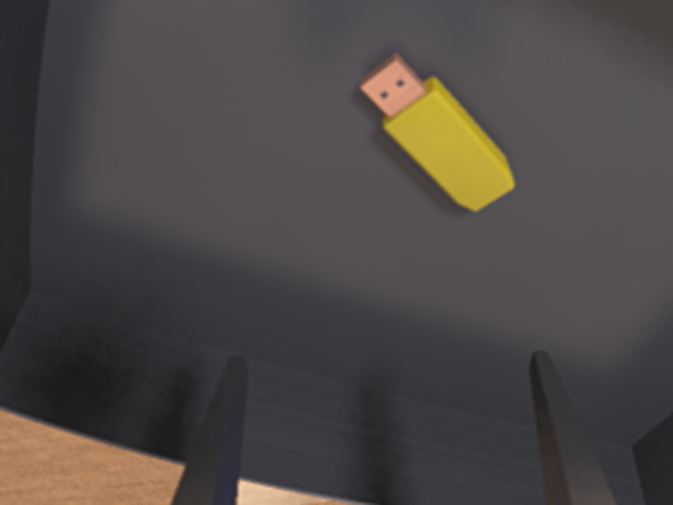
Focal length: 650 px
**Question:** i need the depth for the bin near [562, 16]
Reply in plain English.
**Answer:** 15.0 cm.

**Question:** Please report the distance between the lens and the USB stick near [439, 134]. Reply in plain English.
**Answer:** The USB stick near [439, 134] sits about 16.6 cm away.

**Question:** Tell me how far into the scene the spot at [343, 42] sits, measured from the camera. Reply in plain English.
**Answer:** Somewhere near 16.0 cm.

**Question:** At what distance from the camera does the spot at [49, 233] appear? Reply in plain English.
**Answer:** Close to 21.2 cm.

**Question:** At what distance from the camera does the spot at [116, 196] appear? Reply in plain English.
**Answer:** Around 19.9 cm.

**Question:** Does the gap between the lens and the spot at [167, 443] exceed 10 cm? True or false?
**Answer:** true

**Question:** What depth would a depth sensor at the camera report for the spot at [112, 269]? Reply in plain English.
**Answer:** Roughly 22.2 cm.

